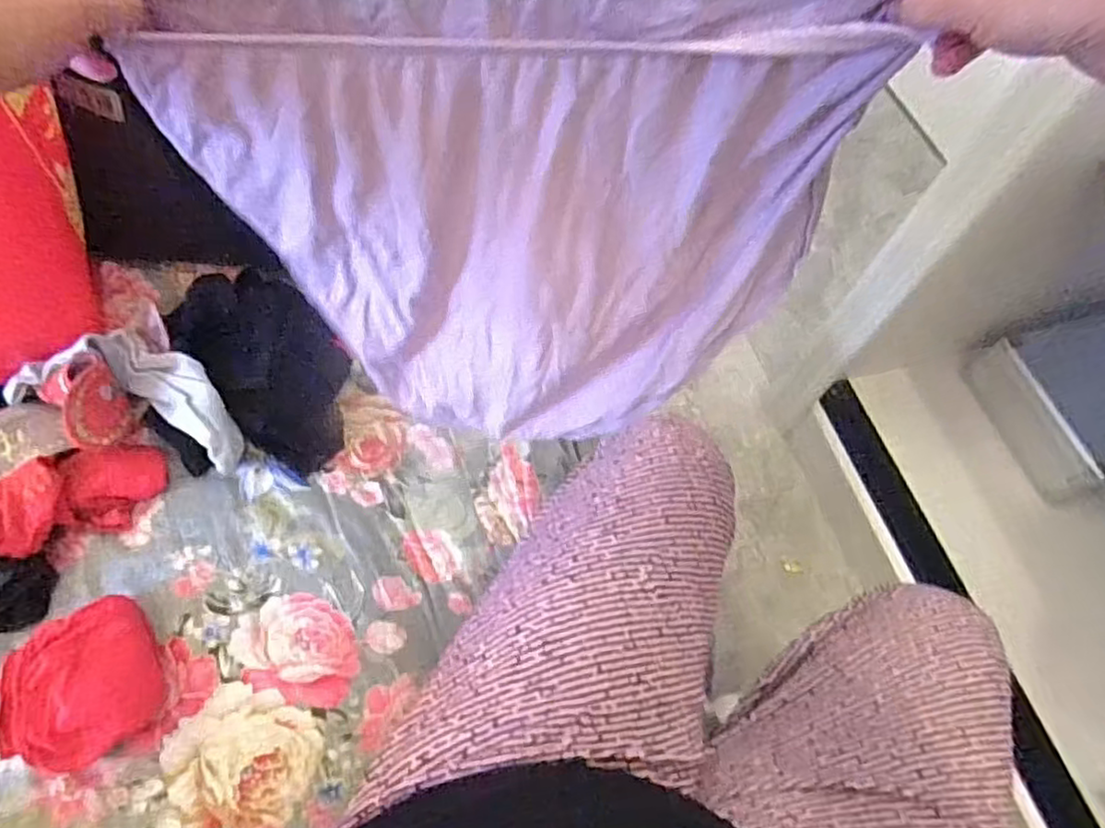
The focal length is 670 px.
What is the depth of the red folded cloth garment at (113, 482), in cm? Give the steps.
Endpoints: (56, 469), (170, 469)
Real span ≈ 8.9 cm
Span in the image = 170 − 56 = 114 px
Depth = focal length × real span ÷ span in the image = 670 × 8.9 ÷ 114 = 52.3 cm
